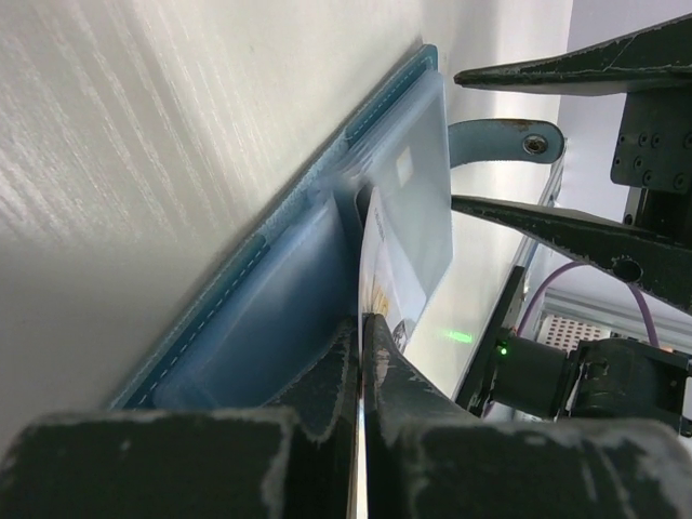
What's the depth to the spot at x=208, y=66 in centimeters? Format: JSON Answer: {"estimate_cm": 9.1}
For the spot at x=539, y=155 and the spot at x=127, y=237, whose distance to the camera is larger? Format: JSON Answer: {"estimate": "spot at x=539, y=155"}
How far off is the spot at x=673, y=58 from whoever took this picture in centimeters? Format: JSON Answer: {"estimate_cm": 14.1}
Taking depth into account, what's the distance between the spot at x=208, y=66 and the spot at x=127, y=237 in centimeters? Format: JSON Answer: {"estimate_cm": 3.6}
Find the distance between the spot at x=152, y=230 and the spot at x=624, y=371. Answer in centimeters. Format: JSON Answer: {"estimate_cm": 36.6}
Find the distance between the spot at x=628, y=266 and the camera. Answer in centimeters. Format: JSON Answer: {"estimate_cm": 15.7}
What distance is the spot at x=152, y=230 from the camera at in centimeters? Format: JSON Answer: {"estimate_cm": 9.0}
